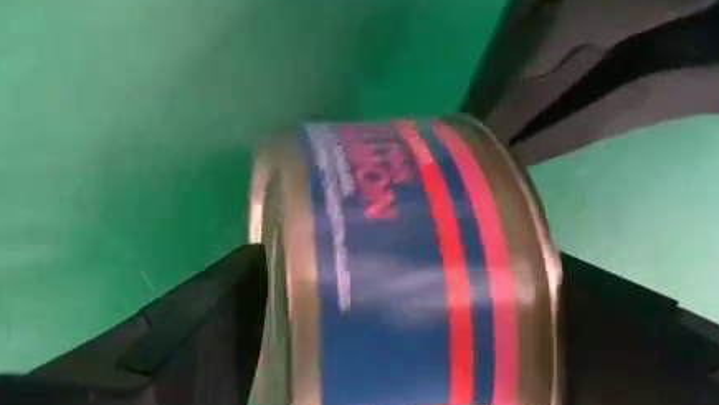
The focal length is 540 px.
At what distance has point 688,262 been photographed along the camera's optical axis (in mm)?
213

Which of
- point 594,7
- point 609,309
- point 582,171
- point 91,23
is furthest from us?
point 582,171

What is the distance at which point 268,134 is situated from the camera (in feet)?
0.493

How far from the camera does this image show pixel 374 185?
3.40 inches

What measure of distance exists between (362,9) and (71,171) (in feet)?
0.304

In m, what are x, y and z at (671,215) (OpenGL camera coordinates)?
(0.121, -0.005, -0.208)

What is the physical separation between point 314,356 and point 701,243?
0.198 metres

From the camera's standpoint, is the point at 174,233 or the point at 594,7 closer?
the point at 594,7

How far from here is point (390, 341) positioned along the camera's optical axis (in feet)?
0.257

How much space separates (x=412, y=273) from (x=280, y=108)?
8.5cm

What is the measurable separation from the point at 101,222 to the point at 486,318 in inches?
4.01

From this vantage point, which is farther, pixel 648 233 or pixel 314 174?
pixel 648 233

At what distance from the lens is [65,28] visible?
0.427 feet

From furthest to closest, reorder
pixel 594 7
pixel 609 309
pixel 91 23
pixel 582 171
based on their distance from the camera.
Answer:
pixel 582 171 → pixel 91 23 → pixel 594 7 → pixel 609 309

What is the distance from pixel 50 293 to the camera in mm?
133

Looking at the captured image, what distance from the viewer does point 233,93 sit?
0.479 feet

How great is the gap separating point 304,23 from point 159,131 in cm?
5.1

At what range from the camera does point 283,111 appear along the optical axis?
0.496 feet

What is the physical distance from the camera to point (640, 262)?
203 mm

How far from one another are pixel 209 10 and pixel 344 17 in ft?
0.129

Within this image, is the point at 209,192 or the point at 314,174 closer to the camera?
the point at 314,174

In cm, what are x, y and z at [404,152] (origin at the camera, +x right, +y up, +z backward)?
(0.8, 0.9, -9.2)

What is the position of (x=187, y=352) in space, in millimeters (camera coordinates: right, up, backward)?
(-21, -19, -67)
